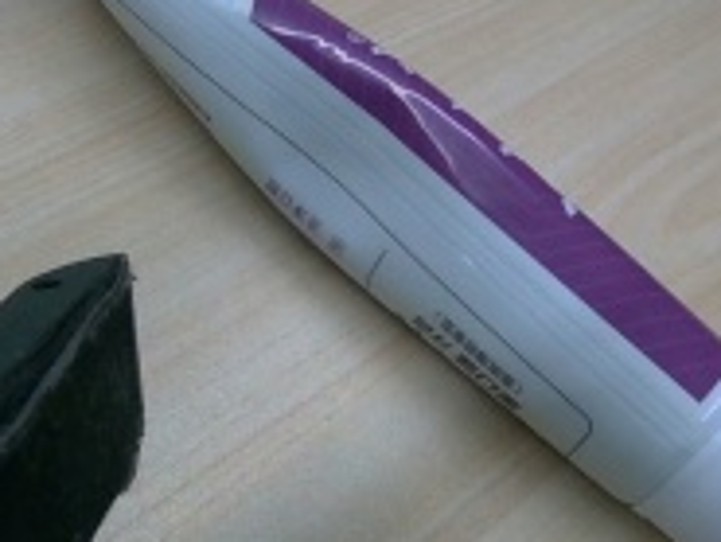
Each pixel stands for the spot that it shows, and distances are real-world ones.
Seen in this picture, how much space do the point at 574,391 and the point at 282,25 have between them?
0.256 ft

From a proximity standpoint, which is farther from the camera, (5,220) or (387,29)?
(387,29)

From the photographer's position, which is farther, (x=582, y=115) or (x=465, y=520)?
(x=582, y=115)

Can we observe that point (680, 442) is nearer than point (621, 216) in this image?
Yes

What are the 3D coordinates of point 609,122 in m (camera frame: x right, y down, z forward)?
(0.058, -0.034, 0.192)

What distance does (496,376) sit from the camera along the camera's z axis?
13.5 cm

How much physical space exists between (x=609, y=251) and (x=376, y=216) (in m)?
0.04

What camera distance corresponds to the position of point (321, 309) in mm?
157

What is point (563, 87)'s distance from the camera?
0.20 metres

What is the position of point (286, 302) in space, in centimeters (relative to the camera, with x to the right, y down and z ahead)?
(-1.3, 0.6, 15.6)

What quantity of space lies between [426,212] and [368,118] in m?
0.02

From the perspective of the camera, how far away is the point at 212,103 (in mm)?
152

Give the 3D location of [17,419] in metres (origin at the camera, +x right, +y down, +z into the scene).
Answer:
(-0.028, 0.012, 0.070)

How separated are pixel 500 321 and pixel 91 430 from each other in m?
0.07

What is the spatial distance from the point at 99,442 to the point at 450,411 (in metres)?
0.07

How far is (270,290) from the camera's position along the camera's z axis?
6.19 inches

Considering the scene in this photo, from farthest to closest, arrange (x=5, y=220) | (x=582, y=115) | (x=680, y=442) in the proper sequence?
(x=582, y=115) > (x=5, y=220) > (x=680, y=442)

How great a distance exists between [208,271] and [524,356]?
6.1 centimetres

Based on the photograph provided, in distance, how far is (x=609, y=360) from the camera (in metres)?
0.13

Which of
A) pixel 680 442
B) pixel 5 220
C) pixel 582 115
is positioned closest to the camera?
pixel 680 442

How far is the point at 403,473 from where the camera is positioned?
0.465ft

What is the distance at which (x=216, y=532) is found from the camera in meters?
0.13

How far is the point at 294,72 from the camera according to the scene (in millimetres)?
143
